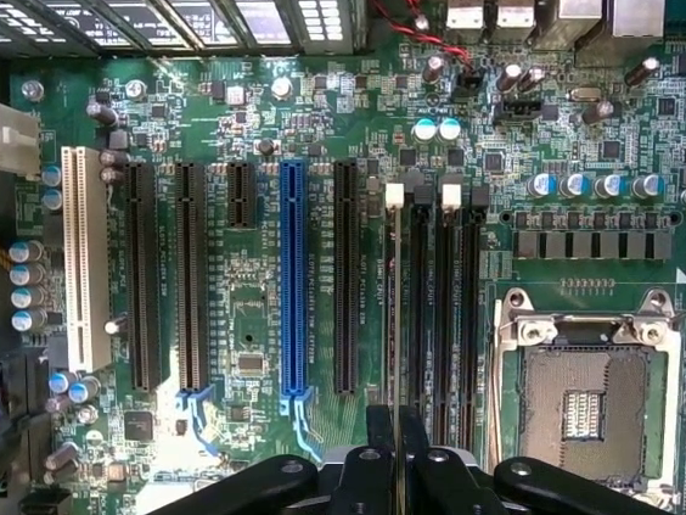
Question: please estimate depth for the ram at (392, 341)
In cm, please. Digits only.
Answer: 19.0

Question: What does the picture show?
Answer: A black gripper is positioned over a computer motherboard with expansion slots, memory slots and a CPU socket.

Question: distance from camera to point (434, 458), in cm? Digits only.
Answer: 10.7

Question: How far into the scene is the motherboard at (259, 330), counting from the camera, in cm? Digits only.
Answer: 19.5

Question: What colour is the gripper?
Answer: Mostly black.

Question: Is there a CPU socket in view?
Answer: Yes, at the lower right.

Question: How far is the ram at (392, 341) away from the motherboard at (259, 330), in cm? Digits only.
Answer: 5.4

